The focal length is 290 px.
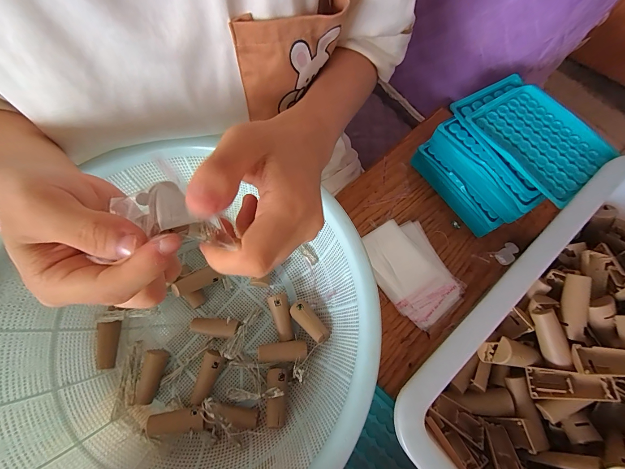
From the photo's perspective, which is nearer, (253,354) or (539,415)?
(539,415)

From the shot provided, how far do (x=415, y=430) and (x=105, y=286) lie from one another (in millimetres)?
200

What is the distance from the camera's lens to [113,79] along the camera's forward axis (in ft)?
0.67

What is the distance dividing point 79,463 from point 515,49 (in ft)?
2.05

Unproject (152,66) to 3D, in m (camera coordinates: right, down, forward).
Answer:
(-0.106, -0.112, 0.195)

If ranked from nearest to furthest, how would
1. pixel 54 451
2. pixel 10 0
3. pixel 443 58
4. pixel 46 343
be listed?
pixel 10 0 → pixel 54 451 → pixel 46 343 → pixel 443 58

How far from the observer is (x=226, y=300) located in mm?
338

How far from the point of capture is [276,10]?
188mm

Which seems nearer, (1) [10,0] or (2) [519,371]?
(1) [10,0]

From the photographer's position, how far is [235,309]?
336mm

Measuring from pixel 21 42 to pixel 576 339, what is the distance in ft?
1.38

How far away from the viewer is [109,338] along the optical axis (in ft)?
1.02

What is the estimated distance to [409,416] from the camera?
19.4 cm

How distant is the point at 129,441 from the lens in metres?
0.28

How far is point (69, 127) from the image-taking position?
230 millimetres

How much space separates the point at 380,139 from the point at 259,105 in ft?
1.10

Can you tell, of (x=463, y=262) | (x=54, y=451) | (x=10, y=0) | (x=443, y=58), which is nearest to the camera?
(x=10, y=0)

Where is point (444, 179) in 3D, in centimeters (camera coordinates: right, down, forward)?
(16.4, -6.8, 35.6)

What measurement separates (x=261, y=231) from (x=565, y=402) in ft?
0.83

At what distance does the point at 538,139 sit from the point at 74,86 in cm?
41.3

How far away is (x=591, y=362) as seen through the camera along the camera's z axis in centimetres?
21.0

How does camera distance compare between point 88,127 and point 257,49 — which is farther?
point 88,127

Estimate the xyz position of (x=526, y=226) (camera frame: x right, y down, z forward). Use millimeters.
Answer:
(277, -11, 371)
